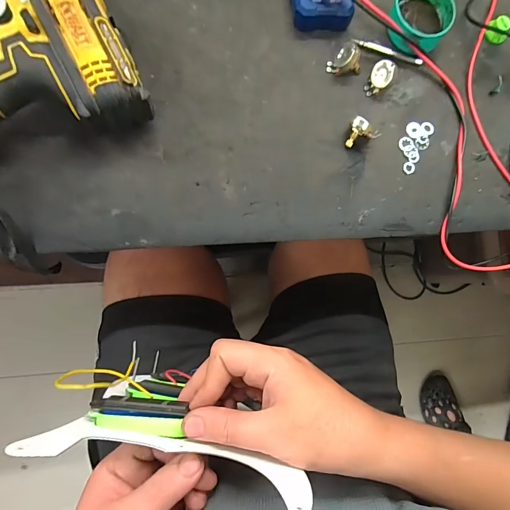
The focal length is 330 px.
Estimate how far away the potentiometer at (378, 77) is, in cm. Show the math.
Edges: (386, 58), (370, 96)
Real span ≈ 3.9 cm
Span in the image = √((386 − 370)² + (96 − 58)²) = 41 px
Depth = focal length × real span / span in the image = 330 × 3.9 / 41 = 31.4 cm
